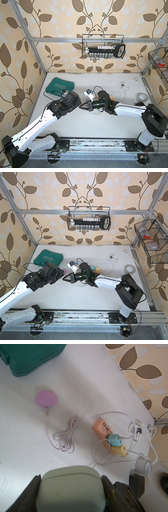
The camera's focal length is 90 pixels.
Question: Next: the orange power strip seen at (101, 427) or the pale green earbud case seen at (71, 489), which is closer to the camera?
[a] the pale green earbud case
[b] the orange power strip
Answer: a

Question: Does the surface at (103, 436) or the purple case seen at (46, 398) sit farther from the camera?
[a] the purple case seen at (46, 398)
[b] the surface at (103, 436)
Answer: b

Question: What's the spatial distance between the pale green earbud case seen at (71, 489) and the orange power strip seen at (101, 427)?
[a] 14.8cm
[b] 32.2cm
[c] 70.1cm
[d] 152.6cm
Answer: b

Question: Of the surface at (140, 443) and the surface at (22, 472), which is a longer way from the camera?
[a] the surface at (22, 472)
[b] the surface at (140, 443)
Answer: b

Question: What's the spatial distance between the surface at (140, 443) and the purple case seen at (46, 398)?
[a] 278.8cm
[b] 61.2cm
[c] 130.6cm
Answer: b

